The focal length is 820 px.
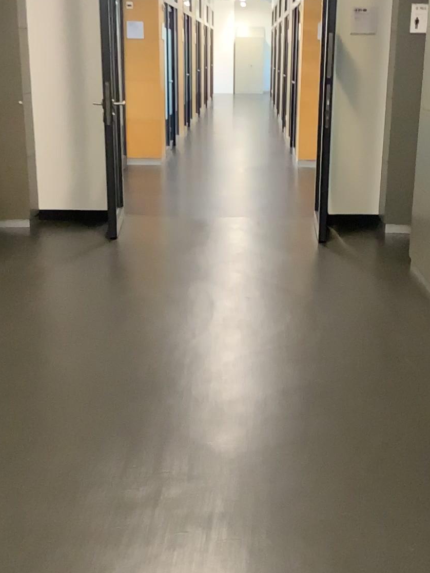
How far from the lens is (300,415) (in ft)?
11.0

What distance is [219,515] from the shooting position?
264 centimetres

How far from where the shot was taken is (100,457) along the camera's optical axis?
301cm

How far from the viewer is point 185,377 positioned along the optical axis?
3753mm

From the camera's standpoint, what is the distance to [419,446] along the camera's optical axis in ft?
10.2

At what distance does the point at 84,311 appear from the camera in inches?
183

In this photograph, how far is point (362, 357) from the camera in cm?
399

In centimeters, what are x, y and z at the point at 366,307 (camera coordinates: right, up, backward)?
(88, -12, -473)

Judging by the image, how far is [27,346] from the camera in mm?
4133

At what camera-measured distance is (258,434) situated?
3.19 metres
